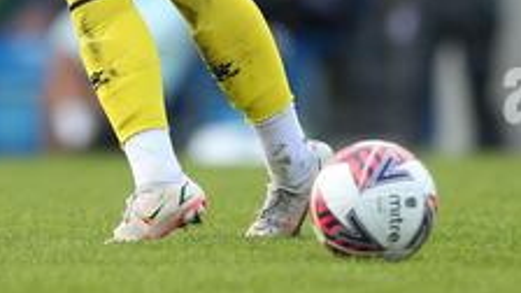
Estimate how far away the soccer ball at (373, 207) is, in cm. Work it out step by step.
Opposite edges: (310, 199), (437, 199)
Real size ≈ 29.9 cm
Apparent size = 437 - 310 = 127 px
Focal length ≈ 2730 px
Depth = focal length * real size / apparent size = 2730 * 29.9 / 127 = 642.7 cm
